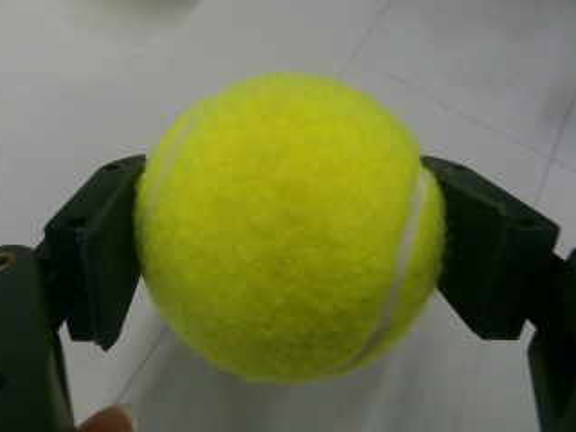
The tennis ball — depth? Reply in plain English.
Answer:
Approximately 73 millimetres.
is the tennis ball thinner than 100 millimetres across
Return a boolean.
Answer:
true
